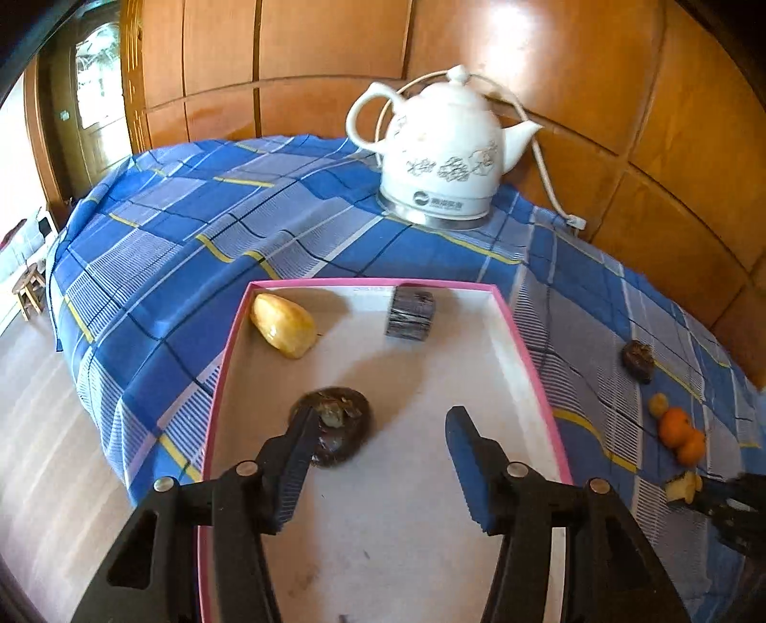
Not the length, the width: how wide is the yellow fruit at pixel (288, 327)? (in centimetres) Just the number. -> 3.1
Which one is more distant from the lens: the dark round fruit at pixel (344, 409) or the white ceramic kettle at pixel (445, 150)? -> white ceramic kettle
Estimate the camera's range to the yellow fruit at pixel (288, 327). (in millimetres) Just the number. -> 180
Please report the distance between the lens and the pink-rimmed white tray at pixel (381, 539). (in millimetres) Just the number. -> 127
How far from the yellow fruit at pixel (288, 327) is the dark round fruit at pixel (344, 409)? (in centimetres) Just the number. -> 6.7
